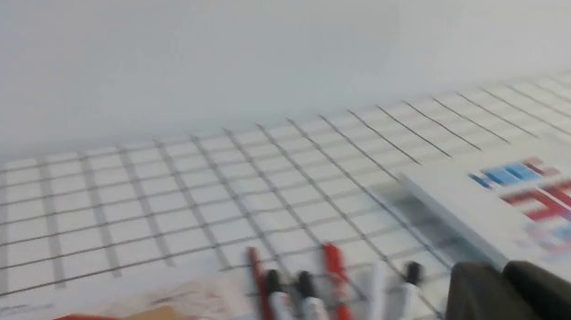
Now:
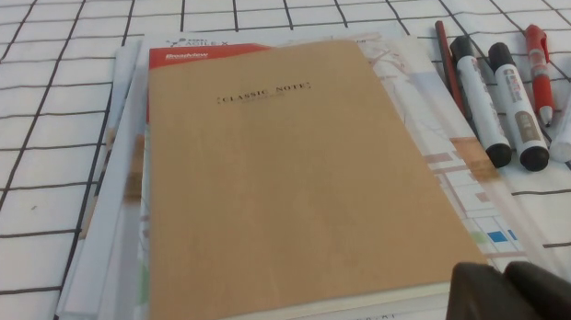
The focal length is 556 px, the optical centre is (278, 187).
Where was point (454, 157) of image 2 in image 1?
out of view
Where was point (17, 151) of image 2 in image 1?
out of view
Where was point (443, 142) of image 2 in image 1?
out of view
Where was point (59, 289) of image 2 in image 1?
out of view
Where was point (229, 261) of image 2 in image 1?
out of view
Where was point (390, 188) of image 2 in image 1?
out of view
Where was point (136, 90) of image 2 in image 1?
out of view
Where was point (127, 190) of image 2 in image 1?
out of view
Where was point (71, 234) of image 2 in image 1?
out of view
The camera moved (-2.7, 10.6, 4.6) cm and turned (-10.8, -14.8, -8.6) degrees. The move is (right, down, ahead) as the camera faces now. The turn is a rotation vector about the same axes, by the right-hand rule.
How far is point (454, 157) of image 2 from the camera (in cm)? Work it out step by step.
Match in image 1: out of view, so can't triangulate
Estimated depth ≈ 31.0 cm
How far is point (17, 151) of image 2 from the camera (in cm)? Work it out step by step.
Match in image 1: out of view, so can't triangulate
Estimated depth ≈ 36.5 cm
